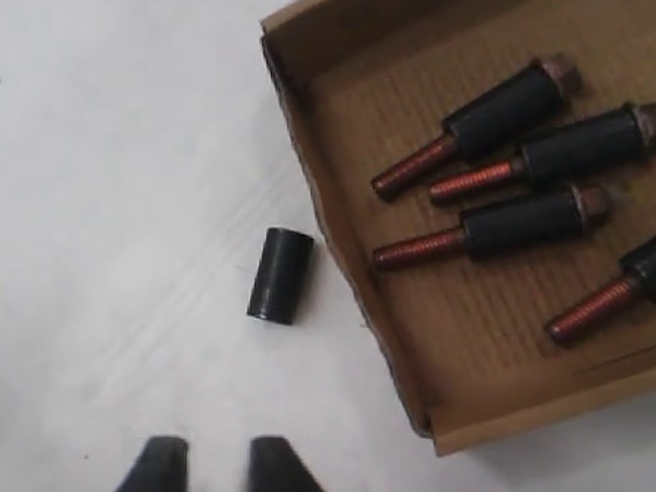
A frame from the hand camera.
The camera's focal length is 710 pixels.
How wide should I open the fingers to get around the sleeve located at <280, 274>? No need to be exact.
The true width of the sleeve located at <280, 274> is 2 cm.
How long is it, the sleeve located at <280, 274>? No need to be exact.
Taking its longest dimension, the sleeve located at <280, 274> measures about 3 cm.
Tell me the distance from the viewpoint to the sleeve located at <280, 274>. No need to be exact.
The depth of the sleeve located at <280, 274> is 26 cm.
